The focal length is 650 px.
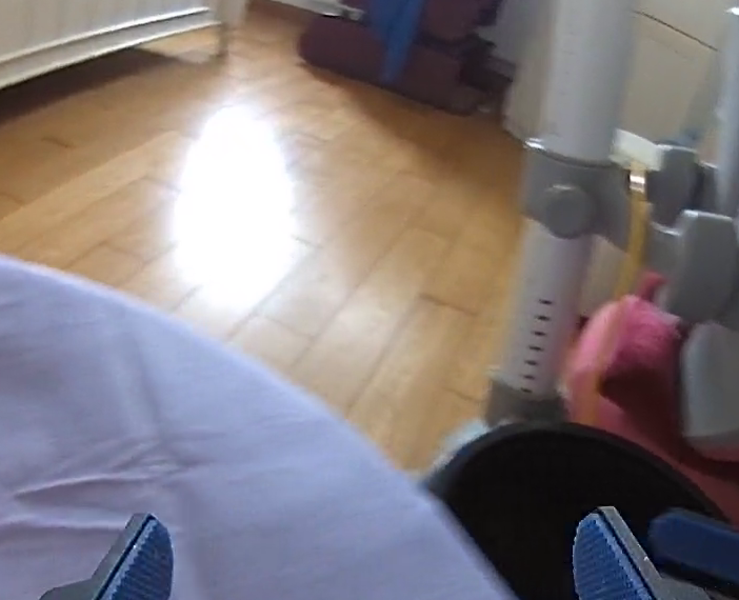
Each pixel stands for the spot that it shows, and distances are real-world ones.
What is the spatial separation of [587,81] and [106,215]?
1.10 meters

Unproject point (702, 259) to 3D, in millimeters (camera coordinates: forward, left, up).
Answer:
(484, -272, 38)

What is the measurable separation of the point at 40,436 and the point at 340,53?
8.261 ft

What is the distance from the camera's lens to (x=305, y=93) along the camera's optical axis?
2.28m

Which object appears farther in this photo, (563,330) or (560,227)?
(563,330)

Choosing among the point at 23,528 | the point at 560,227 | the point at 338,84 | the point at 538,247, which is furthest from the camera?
the point at 338,84

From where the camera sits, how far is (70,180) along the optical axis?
1.41 m

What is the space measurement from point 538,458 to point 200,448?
12.28 inches

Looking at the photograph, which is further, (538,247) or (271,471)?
(538,247)

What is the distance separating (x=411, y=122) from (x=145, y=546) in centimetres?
229.6

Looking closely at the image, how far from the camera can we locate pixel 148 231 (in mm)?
1322

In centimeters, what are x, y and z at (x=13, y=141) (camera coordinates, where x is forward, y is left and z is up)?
(150.9, 93.6, 44.0)

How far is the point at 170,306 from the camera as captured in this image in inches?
44.98

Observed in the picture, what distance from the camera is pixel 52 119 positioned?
1663mm

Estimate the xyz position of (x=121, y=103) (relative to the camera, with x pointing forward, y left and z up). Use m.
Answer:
(1.847, 0.756, 0.618)

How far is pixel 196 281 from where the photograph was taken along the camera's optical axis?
4.016ft

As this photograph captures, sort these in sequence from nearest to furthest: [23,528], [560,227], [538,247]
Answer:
[23,528]
[560,227]
[538,247]

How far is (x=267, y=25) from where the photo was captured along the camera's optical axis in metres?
2.98

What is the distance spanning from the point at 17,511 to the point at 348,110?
2.17 metres

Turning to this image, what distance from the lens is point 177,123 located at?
1.81 meters

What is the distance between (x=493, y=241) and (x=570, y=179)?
1.11 meters

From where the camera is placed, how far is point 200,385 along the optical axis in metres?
0.25

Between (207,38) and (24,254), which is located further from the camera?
(207,38)
